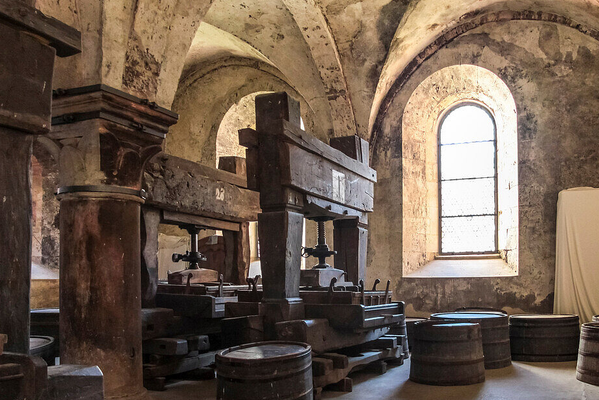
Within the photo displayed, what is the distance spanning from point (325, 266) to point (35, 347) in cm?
370

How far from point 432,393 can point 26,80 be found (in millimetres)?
4205

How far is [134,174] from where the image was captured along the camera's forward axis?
4808 mm

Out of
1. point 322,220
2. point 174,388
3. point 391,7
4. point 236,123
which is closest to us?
point 174,388

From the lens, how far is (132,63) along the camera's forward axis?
189 inches

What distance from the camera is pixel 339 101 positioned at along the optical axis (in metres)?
10.0

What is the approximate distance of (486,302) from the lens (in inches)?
378

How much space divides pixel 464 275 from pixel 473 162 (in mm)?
2343

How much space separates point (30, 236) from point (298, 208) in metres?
3.05

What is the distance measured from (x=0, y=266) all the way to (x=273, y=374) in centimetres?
192

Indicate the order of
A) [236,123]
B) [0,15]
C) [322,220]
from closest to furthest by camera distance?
[0,15] < [322,220] < [236,123]

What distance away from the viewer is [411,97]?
1070 cm

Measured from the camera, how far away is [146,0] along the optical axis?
16.1 feet

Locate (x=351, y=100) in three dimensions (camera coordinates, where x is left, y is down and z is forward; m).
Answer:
(-0.94, -1.80, 10.11)

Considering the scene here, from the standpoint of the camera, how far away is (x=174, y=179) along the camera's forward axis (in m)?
6.26

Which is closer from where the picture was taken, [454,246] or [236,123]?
[454,246]

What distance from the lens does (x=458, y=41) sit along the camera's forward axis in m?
10.4

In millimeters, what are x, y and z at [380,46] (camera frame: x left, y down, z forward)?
(-1418, -2670, 9648)

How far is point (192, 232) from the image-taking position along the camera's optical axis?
7002 millimetres

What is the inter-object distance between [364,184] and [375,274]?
3.36 metres

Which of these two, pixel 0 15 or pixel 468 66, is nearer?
pixel 0 15

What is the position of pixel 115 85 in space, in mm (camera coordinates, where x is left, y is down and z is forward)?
(1502, -941, 4631)

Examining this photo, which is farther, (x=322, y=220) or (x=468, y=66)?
(x=468, y=66)
